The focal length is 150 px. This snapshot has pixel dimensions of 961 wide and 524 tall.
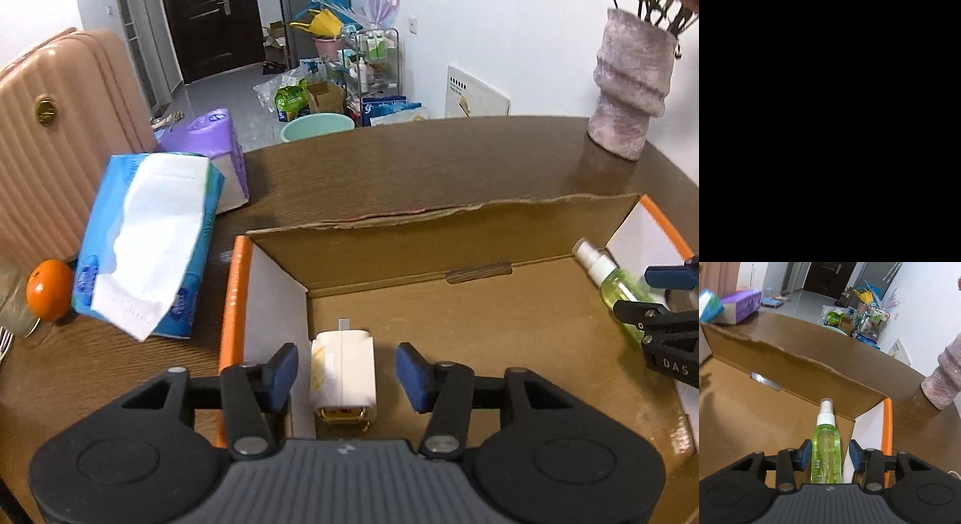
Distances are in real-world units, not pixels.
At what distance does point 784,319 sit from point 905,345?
1.01 m

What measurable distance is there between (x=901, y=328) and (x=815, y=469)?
1.44 metres

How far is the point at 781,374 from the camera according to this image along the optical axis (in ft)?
0.65

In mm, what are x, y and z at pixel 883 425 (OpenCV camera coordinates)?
(56, 33, 147)

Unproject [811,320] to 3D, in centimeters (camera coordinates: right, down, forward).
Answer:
(-30.9, -122.4, 229.6)

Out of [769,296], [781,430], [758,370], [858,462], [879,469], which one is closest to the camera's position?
[879,469]

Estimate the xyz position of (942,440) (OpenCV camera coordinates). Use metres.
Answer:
(0.272, 0.107, 0.271)

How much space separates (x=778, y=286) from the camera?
2.43 metres

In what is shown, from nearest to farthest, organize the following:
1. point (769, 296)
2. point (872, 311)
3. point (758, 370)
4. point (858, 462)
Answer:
point (858, 462) → point (758, 370) → point (872, 311) → point (769, 296)

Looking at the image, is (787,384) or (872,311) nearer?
(787,384)

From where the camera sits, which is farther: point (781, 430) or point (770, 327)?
point (770, 327)

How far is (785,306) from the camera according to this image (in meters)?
2.47

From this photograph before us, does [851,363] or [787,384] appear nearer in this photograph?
[787,384]

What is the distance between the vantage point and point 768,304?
2.23m

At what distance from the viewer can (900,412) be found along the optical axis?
27.6 centimetres

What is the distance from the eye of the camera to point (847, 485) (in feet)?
0.18

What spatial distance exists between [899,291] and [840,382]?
2050 mm

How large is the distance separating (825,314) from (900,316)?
129.9cm

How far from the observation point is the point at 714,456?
0.401 ft

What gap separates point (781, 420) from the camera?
183mm

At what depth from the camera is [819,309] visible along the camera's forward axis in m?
2.81

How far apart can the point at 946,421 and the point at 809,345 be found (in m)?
0.42

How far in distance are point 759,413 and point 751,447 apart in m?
0.05
